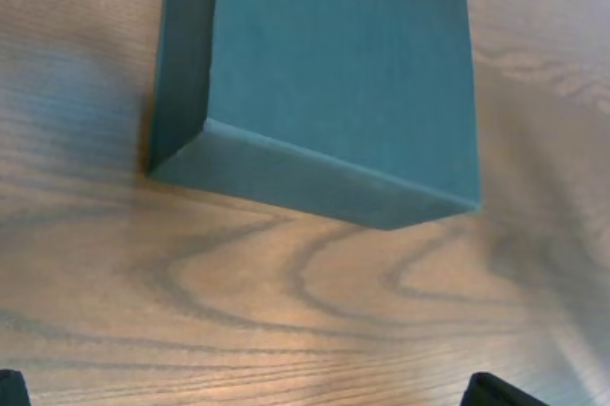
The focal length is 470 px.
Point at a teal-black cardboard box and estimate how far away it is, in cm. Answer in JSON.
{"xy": [315, 90], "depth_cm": 24.2}
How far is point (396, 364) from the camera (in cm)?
35.5
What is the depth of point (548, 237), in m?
0.500
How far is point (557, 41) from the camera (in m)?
0.595
